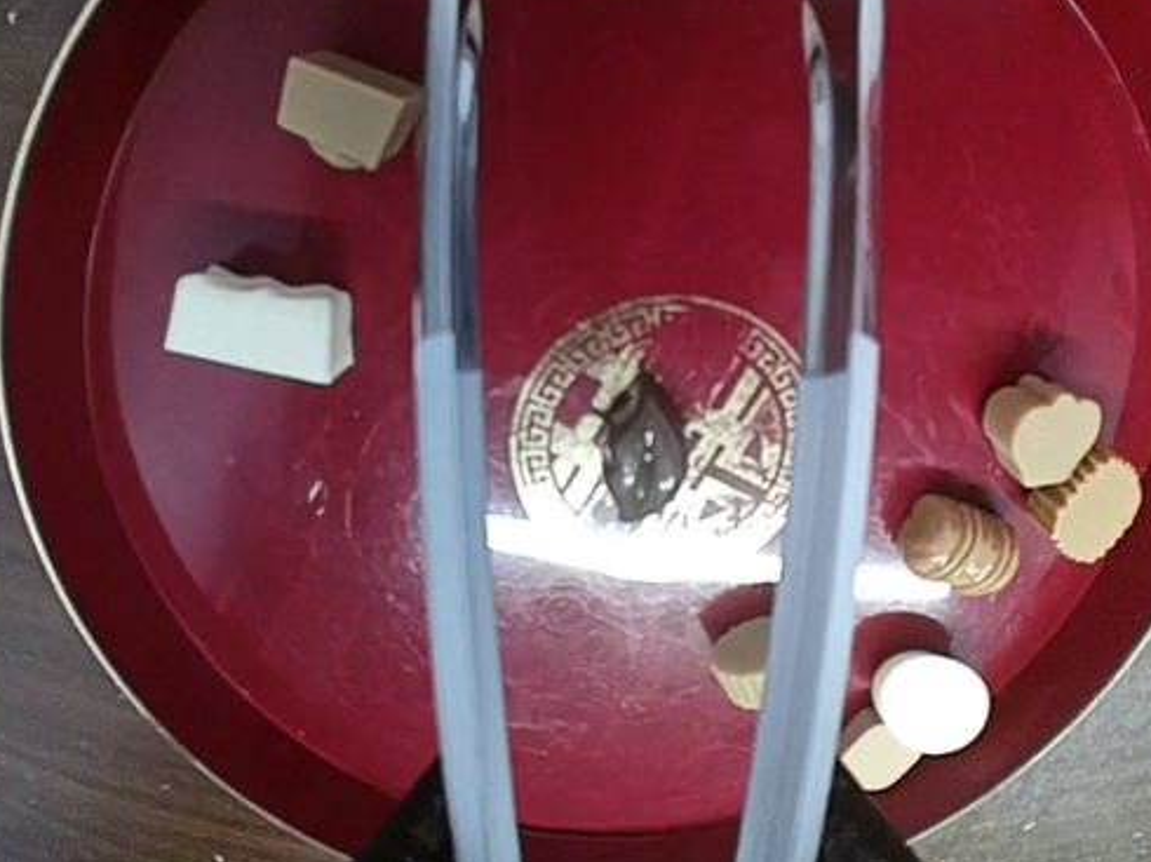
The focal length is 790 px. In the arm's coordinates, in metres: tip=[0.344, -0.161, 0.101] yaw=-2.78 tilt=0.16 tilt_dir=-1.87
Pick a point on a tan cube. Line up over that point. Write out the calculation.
Tan cube: at (348, 109)
Going straight down, the gripper lands at: (597, 489)
Offset right in the image ≈ -0.044 m
Offset up in the image ≈ 0.084 m
Image right, in the arm's axes = (cos(yaw), sin(yaw)) = (cos(-2.78), sin(-2.78)) = (-0.935, -0.354)
Image up, in the arm's axes = (-sin(yaw), cos(yaw)) = (0.354, -0.935)
Move = offset right × image right + offset up × image up = -0.044 × (-0.935, -0.354) + 0.084 × (0.354, -0.935) = (0.071, -0.063) m
Goal = tip + move = (0.344, -0.161) + (0.071, -0.063) = (0.415, -0.224) m
Length of the move = √(0.071² + (-0.063)²) = 0.095 m
Already lined up (within 0.02 m)? 0.095 ≥ 0.02, so no
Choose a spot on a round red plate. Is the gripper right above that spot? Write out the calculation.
Round red plate: at (226, 515)
Going straight down, the gripper lands at: (597, 489)
Offset right in the image ≈ -0.091 m
Offset up in the image ≈ -0.007 m
Image right, in the arm's axes = (cos(yaw), sin(yaw)) = (cos(-2.78), sin(-2.78)) = (-0.935, -0.354)
Image up, in the arm's axes = (-sin(yaw), cos(yaw)) = (0.354, -0.935)
Move = offset right × image right + offset up × image up = -0.091 × (-0.935, -0.354) + (-0.007) × (0.354, -0.935) = (0.083, 0.039) m
Goal = tip + move = (0.344, -0.161) + (0.083, 0.039) = (0.427, -0.122) m
Length of the move = √(0.083² + 0.039²) = 0.092 m
Lined up (within 0.02 m)? 0.092 ≥ 0.02, so no
